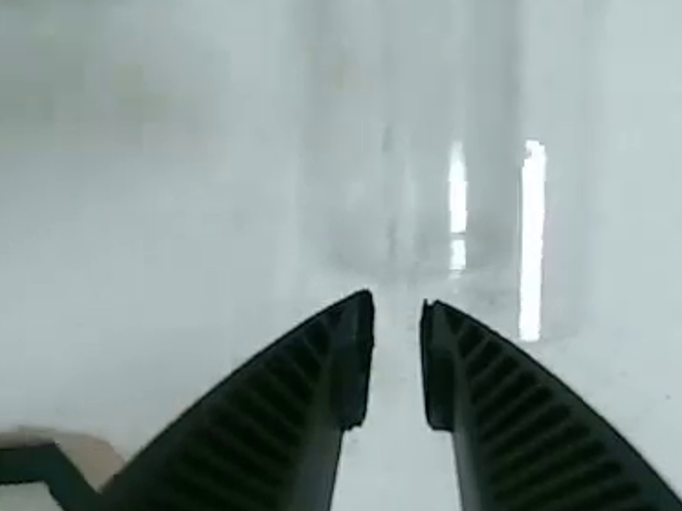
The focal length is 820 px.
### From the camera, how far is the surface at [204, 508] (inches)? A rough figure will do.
about 4 inches

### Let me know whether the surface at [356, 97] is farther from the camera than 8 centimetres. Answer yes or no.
yes

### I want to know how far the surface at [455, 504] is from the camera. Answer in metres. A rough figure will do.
about 0.21 metres

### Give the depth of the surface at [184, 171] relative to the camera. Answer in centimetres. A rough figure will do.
about 18 centimetres

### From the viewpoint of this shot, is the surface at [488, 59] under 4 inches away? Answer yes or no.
no

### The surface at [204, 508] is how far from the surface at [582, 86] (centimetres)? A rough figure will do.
about 13 centimetres

